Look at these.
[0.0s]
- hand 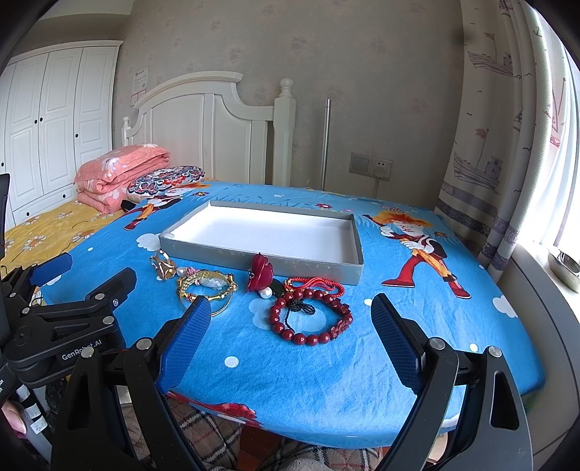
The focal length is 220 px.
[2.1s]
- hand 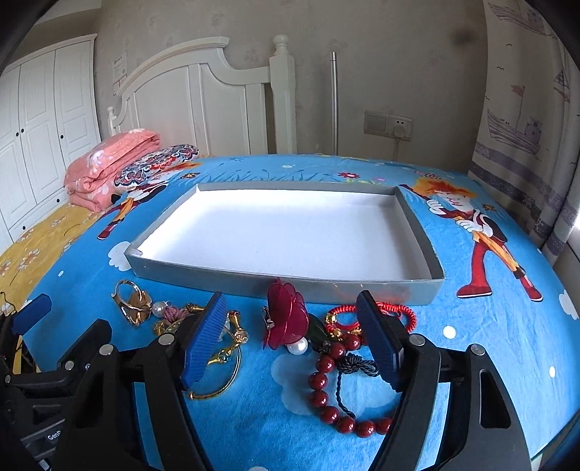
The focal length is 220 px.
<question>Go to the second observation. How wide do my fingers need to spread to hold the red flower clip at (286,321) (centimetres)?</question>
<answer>Approximately 2.4 centimetres</answer>
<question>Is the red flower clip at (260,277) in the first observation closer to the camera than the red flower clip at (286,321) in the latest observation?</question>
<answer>No</answer>
